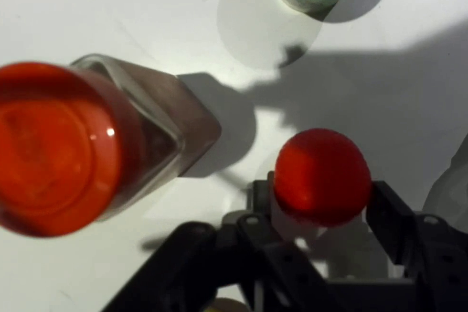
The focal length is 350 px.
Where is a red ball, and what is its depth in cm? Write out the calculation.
Pixel: (323, 176)
Endpoints: (275, 165), (370, 189)
Size in the image = sqrt((370 - 275)^2 + (189 - 165)^2) = 98 px
Real size: about 4.1 cm
Depth = focal length * real size / size in the image = 350 * 4.1 / 98 = 14.6 cm
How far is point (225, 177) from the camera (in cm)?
19.0
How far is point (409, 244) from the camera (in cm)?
12.3
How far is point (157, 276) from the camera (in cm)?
9.5
